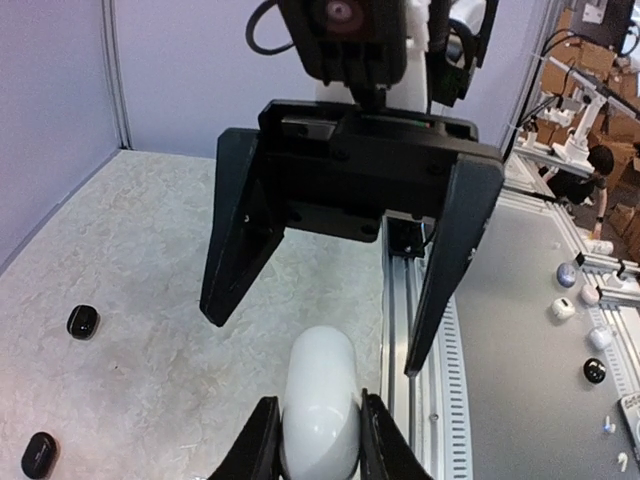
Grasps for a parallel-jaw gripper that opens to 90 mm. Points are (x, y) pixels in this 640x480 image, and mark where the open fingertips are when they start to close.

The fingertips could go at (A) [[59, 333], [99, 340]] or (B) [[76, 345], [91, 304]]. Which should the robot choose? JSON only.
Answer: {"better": "B", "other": "slips"}

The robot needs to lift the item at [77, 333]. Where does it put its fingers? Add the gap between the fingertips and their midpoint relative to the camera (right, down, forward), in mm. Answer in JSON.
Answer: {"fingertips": [[64, 328], [99, 334]], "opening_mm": 66, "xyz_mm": [-351, 143, 411]}

